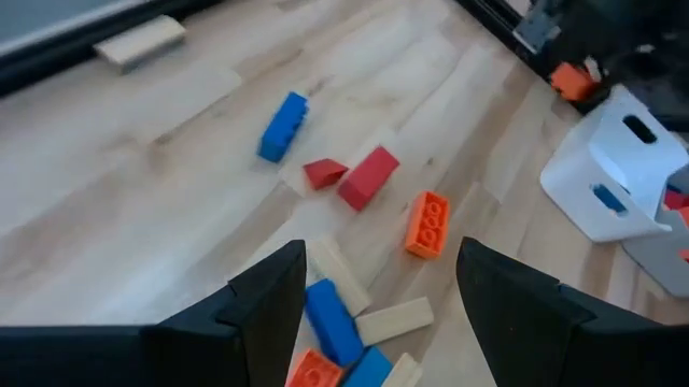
[INFO] width of the small orange block at pixel 426,229: 41 millimeters
[INFO] the red block at pixel 364,182 width across: 30 millimeters
[INFO] approx. length of the red block at pixel 364,182: 66 millimeters
[INFO] line length the red block at pixel 364,182 to the small orange block at pixel 426,229: 82 millimeters
[INFO] the red block at pixel 364,182 depth estimate: 335 millimeters
